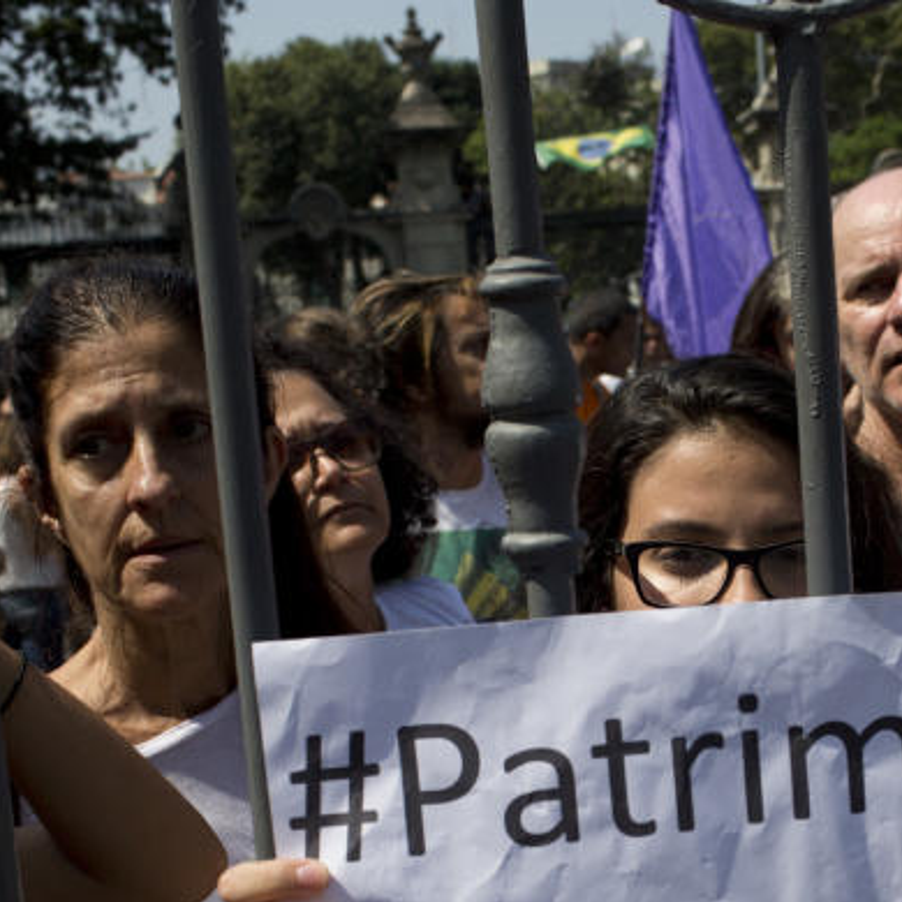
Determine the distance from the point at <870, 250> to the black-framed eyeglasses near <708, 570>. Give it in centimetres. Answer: 97.2 centimetres
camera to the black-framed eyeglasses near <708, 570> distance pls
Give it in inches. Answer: 59.5 inches
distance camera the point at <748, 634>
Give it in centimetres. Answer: 112.0 centimetres
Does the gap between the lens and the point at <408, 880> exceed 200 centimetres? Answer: nope
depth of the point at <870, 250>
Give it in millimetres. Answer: 2410 millimetres
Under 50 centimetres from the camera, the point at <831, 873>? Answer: nope
